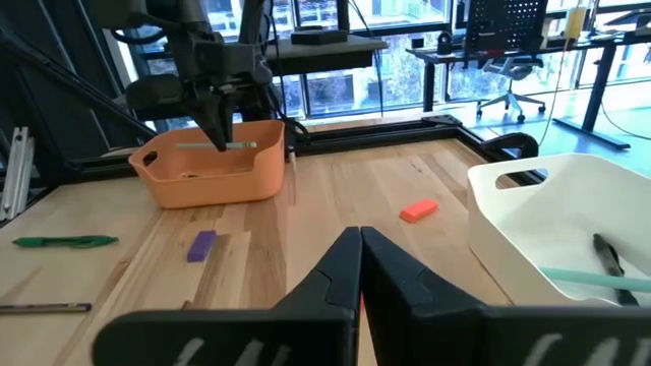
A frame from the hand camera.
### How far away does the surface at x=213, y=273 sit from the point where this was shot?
Close to 0.338 m.

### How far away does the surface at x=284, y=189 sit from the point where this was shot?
Close to 0.491 m.

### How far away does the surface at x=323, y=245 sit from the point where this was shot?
Close to 0.366 m.

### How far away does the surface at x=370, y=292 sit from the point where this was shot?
Close to 0.087 m.

